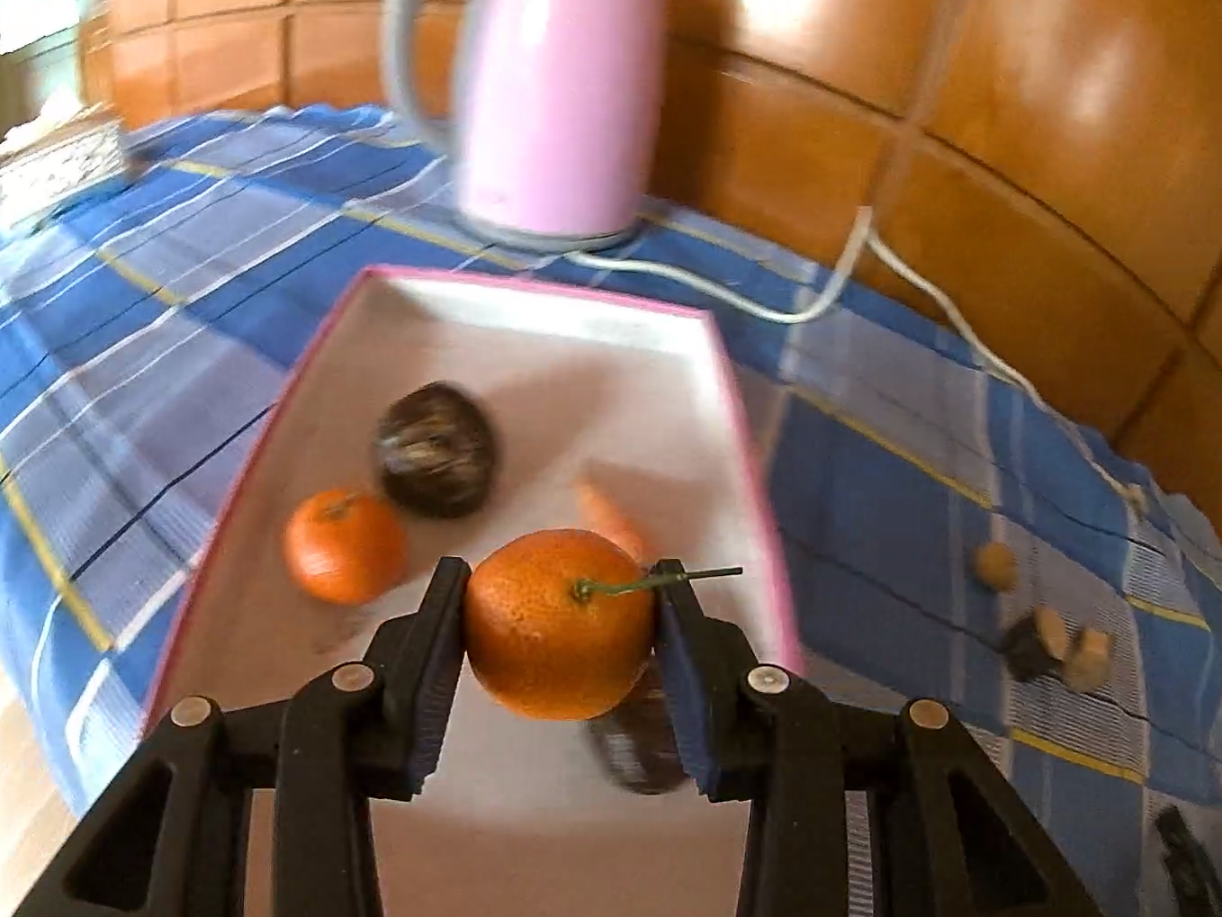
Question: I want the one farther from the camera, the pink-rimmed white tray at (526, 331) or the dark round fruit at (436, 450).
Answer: The pink-rimmed white tray.

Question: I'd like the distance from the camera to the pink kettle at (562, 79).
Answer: 293 mm.

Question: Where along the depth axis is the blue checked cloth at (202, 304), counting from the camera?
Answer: 291 mm.

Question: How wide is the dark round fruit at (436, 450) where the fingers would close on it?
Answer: 43 mm.

